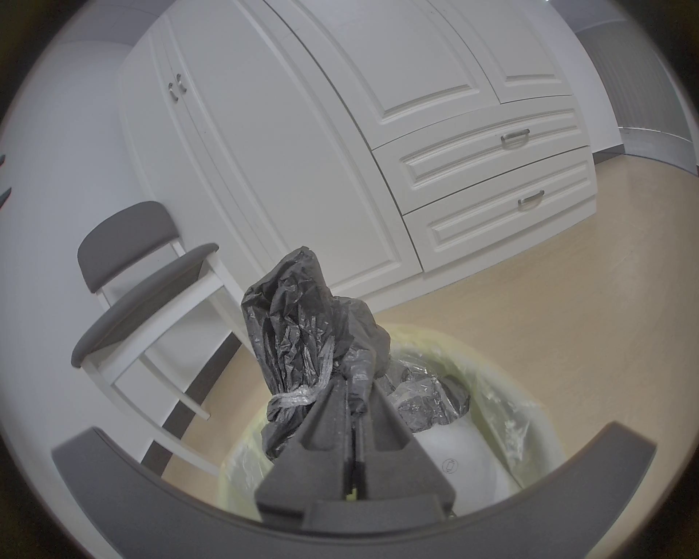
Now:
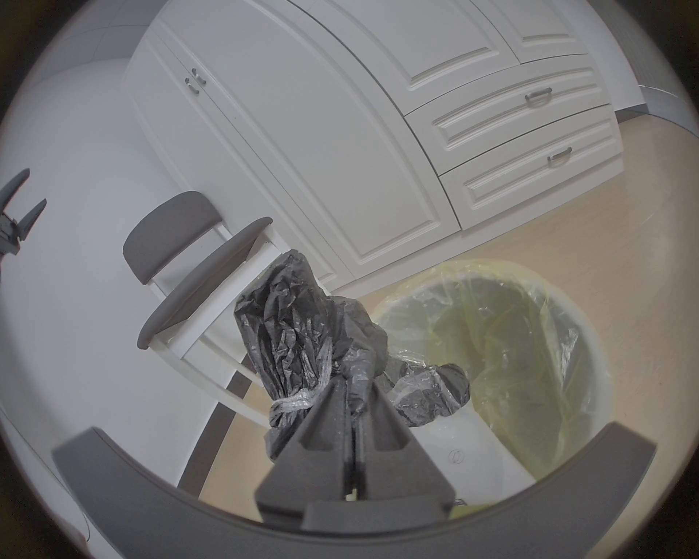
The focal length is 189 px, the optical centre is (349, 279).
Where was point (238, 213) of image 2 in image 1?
[194, 231]
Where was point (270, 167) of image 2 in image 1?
[231, 188]
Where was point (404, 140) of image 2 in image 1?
[369, 175]
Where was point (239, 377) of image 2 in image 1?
[181, 408]
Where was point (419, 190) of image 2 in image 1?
[381, 228]
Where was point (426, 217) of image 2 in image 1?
[387, 257]
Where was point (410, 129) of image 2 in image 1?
[377, 163]
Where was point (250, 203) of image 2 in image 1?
[207, 223]
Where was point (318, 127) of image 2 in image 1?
[283, 153]
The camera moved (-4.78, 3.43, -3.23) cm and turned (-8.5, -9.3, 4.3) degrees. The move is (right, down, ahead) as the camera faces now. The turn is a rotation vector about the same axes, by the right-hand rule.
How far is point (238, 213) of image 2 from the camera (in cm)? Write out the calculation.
In image 1: (194, 231)
Lens distortion: too large to triangulate
Depth by eye ~ 62.8 cm
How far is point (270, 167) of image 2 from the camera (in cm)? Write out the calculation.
In image 1: (231, 188)
Lens distortion: too large to triangulate
Depth by eye ~ 51.1 cm
